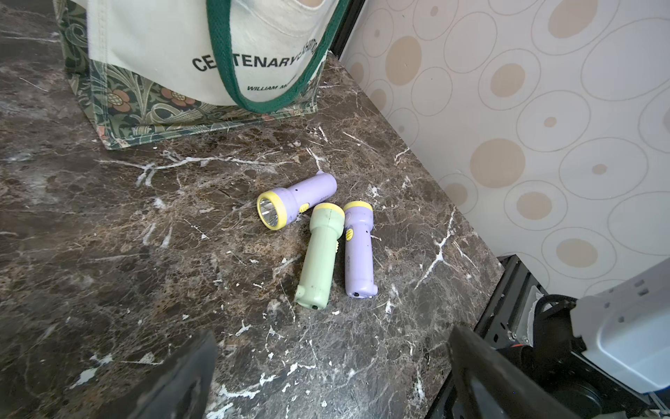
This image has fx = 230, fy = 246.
Query: What is the tote bag seen at (x=175, y=67)'s position relative to the fingertips, in the tool frame?
Result: Left: 14.9 cm, then up: 10.0 cm, then forward: 19.5 cm
Query: Does the direction the gripper faces take it within 3.5 cm of the pale green flashlight seen at (x=326, y=223)? Reply YES or NO.
Result: NO
Query: How far ahead, along the approach direction, is the lilac flashlight seen at (x=359, y=269) from the gripper fingers?
Result: Approximately 16.5 cm
Query: How far laterally do the gripper fingers have to travel to be aligned with the lilac flashlight seen at (x=359, y=269)?
Result: Right: 3.4 cm
